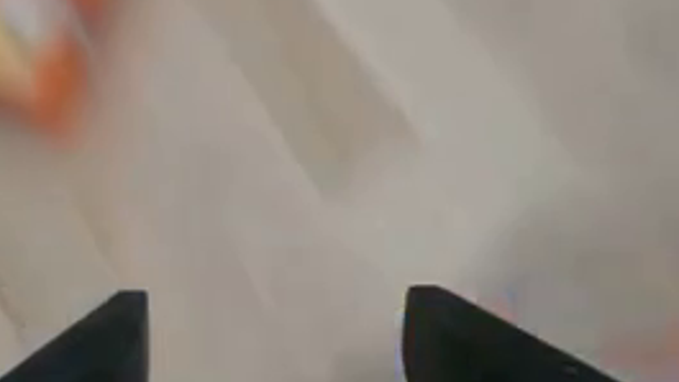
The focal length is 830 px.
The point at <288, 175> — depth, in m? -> 0.347 m
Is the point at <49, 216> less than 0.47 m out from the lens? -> yes
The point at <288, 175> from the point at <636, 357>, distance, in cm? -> 14.5 cm
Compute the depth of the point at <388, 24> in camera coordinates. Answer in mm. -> 371 mm
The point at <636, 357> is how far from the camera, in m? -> 0.320 m
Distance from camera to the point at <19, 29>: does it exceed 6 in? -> yes
